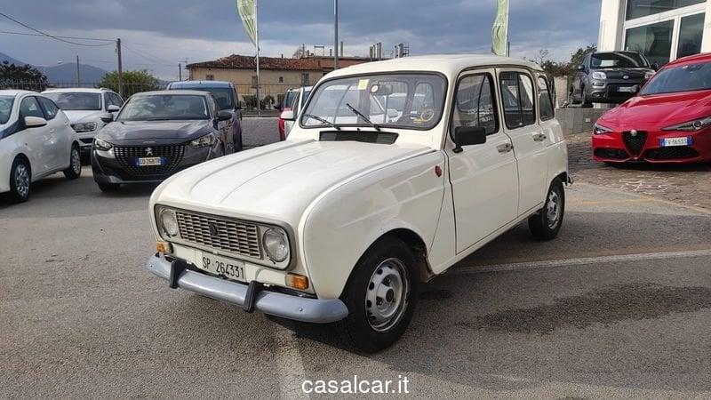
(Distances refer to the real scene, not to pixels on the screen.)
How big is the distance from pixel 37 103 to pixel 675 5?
17.3 meters

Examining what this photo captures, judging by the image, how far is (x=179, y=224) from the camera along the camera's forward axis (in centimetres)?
345

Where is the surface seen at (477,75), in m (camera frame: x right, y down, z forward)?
(0.97, -0.99, 4.35)

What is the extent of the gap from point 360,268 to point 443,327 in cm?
97

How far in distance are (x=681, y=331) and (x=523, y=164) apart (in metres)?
1.79

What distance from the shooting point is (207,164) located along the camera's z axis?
3908 millimetres

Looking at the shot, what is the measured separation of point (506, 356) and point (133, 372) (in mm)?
2205

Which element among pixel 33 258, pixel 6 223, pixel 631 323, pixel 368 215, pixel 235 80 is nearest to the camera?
pixel 368 215

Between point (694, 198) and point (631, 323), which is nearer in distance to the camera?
point (631, 323)

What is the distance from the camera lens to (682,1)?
16.3m

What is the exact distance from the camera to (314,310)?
113 inches

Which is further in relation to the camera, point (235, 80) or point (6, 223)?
point (235, 80)

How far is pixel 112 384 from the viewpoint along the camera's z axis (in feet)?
10.0

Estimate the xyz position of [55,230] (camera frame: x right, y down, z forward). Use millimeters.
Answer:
(-3563, 364, 6504)

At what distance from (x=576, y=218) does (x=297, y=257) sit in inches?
193

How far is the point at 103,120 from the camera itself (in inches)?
373

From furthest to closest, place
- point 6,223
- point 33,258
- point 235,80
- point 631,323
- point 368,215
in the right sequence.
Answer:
point 235,80 > point 6,223 > point 33,258 > point 631,323 > point 368,215

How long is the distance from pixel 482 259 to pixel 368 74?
207 centimetres

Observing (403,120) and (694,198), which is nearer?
(403,120)

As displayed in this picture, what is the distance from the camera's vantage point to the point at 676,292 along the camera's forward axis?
168 inches

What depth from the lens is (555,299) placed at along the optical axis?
4207mm

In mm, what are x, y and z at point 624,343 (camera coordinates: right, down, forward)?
(1696, 905, 3453)

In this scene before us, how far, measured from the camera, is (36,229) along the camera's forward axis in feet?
21.5
